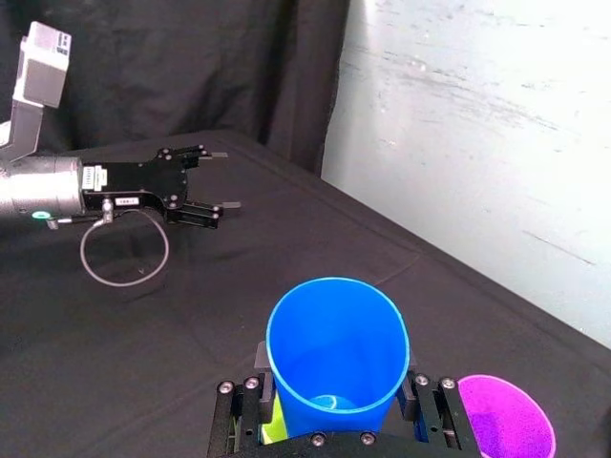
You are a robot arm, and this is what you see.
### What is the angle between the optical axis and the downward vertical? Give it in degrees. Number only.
57

